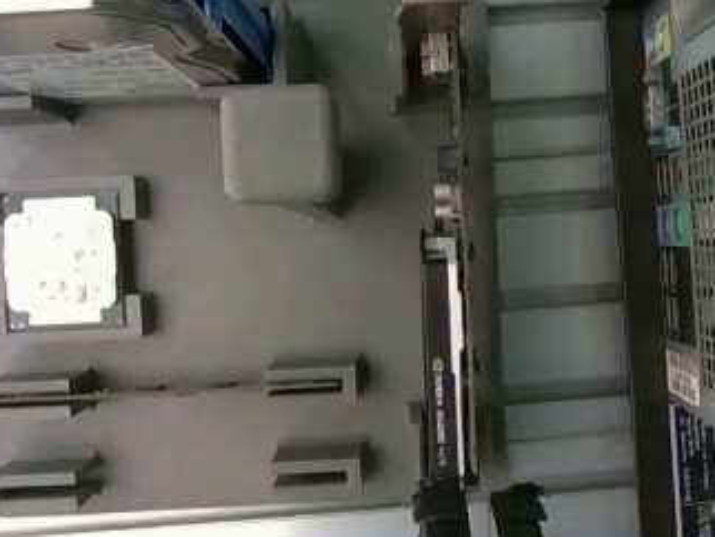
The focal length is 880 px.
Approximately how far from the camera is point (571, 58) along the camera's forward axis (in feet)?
1.179

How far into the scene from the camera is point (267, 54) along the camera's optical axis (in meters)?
0.323

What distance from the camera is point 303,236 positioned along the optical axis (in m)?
0.365

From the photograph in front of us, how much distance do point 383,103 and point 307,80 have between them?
32mm

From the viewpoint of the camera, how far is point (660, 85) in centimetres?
32.4

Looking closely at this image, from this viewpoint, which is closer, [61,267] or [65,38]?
[65,38]

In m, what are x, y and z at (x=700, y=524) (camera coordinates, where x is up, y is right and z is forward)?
(-0.104, 0.139, 0.345)

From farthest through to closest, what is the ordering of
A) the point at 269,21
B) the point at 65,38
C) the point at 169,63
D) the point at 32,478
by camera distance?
the point at 32,478
the point at 269,21
the point at 169,63
the point at 65,38

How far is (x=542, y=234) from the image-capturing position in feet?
1.194

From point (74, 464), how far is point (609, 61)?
0.270 m

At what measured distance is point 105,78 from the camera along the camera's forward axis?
1.017ft

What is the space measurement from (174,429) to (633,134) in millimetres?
224

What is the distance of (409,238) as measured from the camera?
1.185ft

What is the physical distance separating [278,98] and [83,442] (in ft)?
0.698

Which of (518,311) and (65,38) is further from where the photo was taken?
(518,311)

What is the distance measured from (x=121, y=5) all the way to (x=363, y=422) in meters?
0.202

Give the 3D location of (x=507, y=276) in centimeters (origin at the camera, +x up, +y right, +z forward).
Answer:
(-0.3, 6.4, 36.6)

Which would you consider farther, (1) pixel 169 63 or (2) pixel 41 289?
(2) pixel 41 289

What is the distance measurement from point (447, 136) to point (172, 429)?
0.167 m

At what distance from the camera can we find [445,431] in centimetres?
29.0

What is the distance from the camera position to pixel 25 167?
0.372m

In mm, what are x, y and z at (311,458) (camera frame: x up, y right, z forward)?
(-75, -17, 350)

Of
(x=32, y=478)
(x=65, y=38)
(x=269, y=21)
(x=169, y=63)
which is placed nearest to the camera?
(x=65, y=38)
